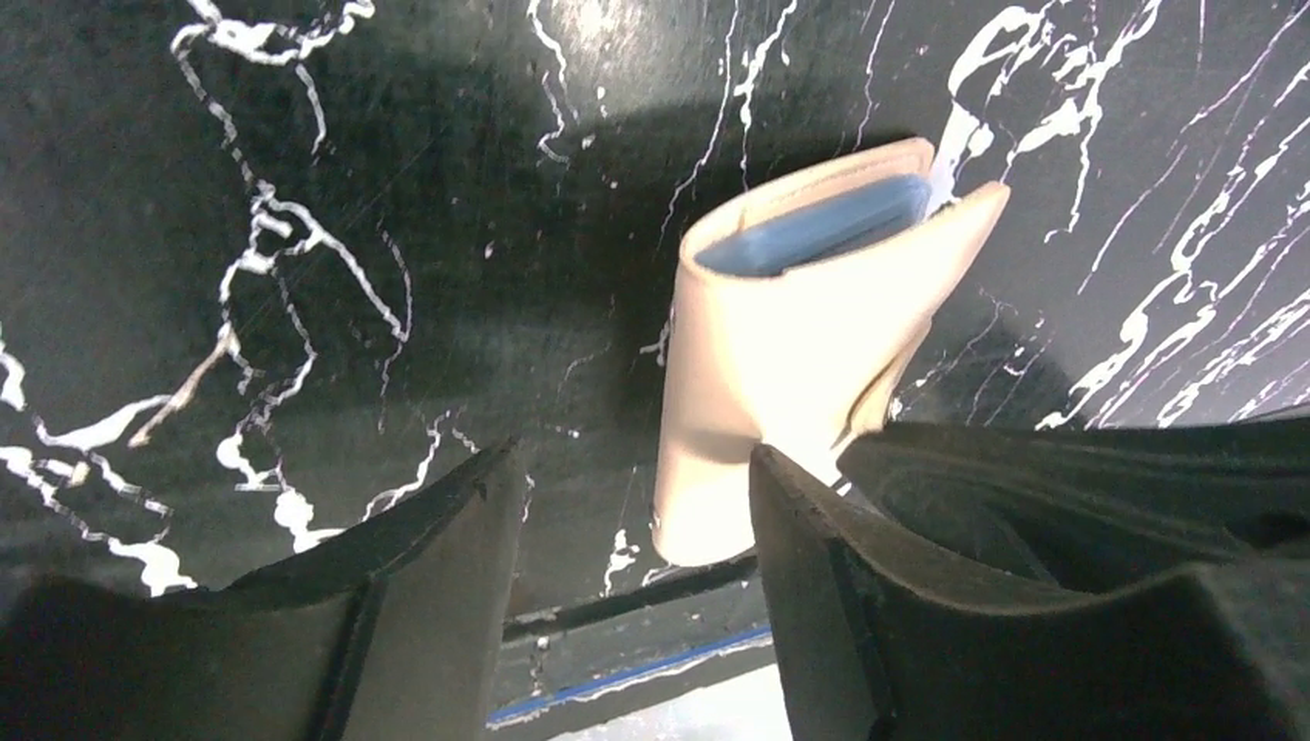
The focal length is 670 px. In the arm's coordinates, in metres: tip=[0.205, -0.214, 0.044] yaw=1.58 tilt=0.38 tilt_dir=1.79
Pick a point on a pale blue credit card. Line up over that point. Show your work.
Pale blue credit card: at (819, 232)
Spot straight below the gripper: (590, 369)
Offset right in the picture: about 0.048 m
Offset up in the picture: about 0.039 m
Picture right, in the arm's axes = (cos(yaw), sin(yaw)) = (cos(1.58), sin(1.58)) = (-0.009, 1.000)
Picture up, in the arm's axes = (-sin(yaw), cos(yaw)) = (-1.000, -0.009)
Move = offset right * picture right + offset up * picture up = 0.048 * (-0.009, 1.000) + 0.039 * (-1.000, -0.009) = (-0.039, 0.048) m
Goal = tip + move = (0.205, -0.214) + (-0.039, 0.048) = (0.166, -0.166) m
Distance to move = sqrt((-0.039)^2 + 0.048^2) = 0.062 m
Already lined up (within 0.02 m)? 0.062 >= 0.02, so no
